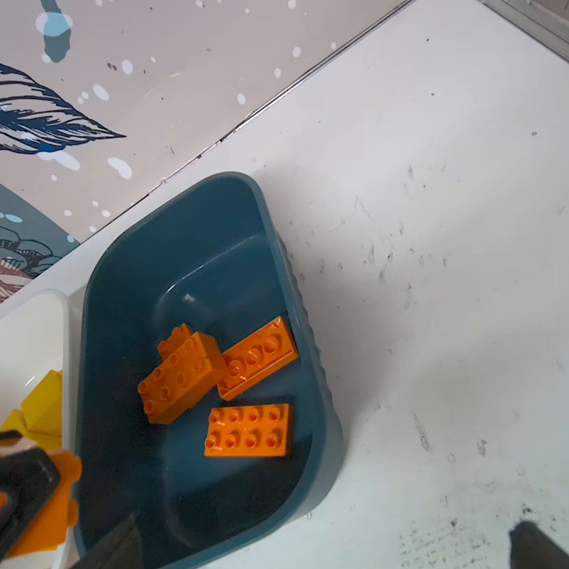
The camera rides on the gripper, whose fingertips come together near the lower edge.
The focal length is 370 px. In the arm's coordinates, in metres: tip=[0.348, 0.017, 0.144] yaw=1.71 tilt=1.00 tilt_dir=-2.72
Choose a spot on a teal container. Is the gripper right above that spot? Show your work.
Teal container: pixel (313, 374)
Where the gripper would land: (424, 540)
Gap right in the image ~ -0.036 m
Gap up in the image ~ 0.071 m
Image right, in the arm's axes = (cos(yaw), sin(yaw)) = (cos(1.71), sin(1.71)) = (-0.139, 0.990)
Image up, in the arm's axes = (-sin(yaw), cos(yaw)) = (-0.990, -0.139)
Move = gap right * image right + gap up * image up = -0.036 * (-0.139, 0.990) + 0.071 * (-0.990, -0.139) = (-0.065, -0.046) m
Goal = tip + move = (0.348, 0.017) + (-0.065, -0.046) = (0.283, -0.029) m
Distance to move = sqrt((-0.065)**2 + (-0.046)**2) = 0.080 m
Lined up (within 0.02 m)? 0.080 >= 0.02, so no
